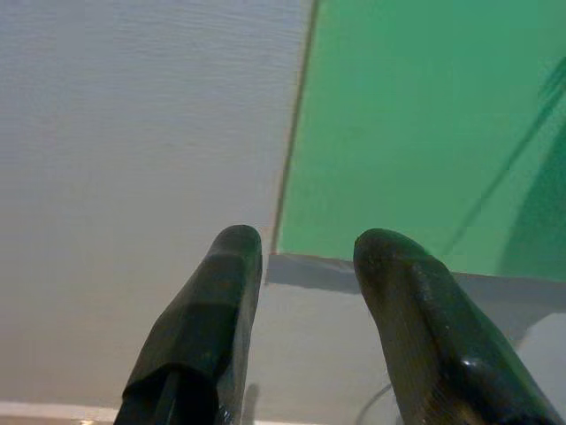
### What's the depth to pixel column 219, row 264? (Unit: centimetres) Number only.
7.4

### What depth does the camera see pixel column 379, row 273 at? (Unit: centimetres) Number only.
8.3

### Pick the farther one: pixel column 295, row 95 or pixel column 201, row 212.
pixel column 201, row 212

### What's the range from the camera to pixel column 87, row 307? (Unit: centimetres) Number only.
31.1

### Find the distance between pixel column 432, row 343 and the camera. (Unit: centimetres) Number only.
6.1

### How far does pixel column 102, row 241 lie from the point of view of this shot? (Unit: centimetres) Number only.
25.8

